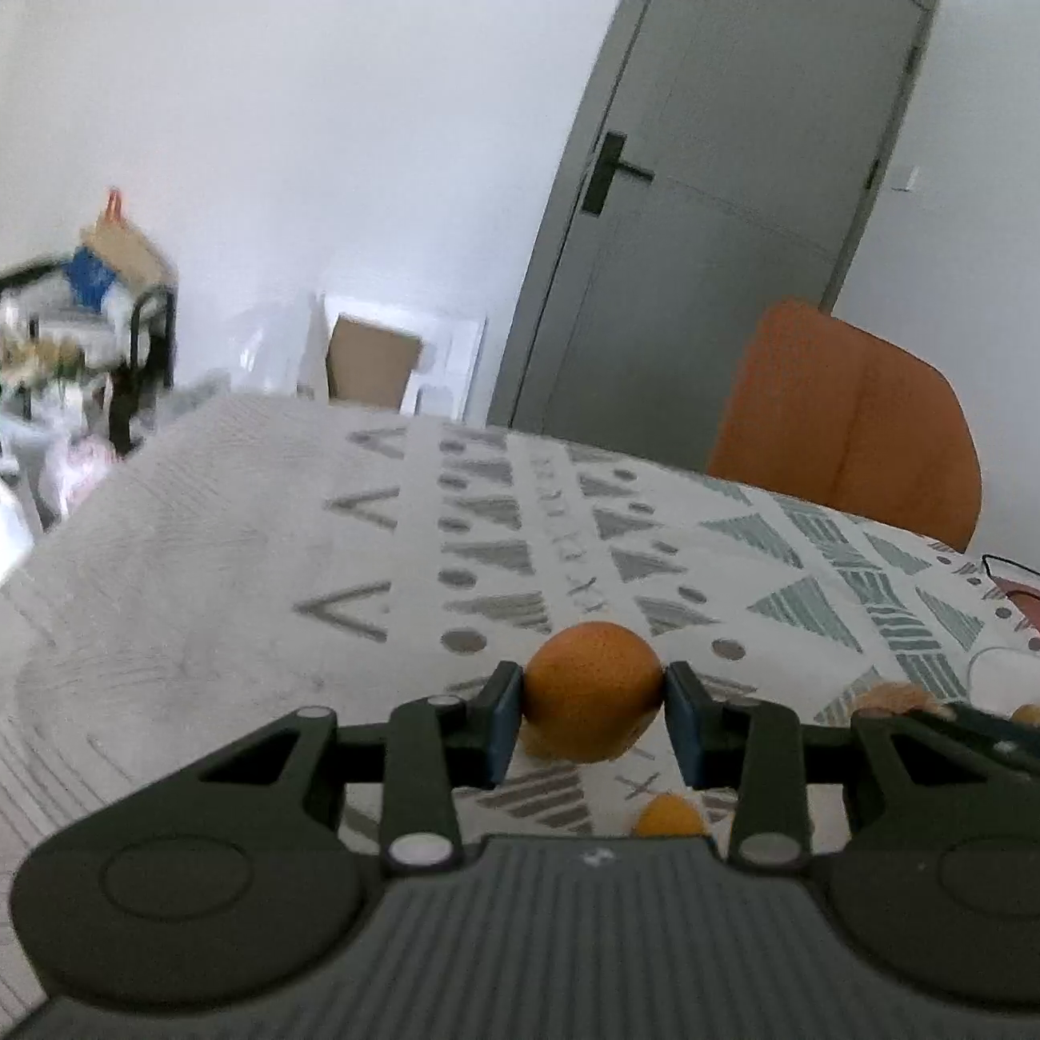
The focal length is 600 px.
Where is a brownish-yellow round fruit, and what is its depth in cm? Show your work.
Location: (591, 687)
Edges: (592, 622), (592, 762)
Apparent size = 762 − 622 = 140 px
Physical size ≈ 3.4 cm
Distance from the camera = focal length × physical size / apparent size = 600 × 3.4 / 140 = 14.6 cm
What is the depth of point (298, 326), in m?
1.265
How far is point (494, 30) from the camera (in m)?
1.076
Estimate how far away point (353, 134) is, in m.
1.168
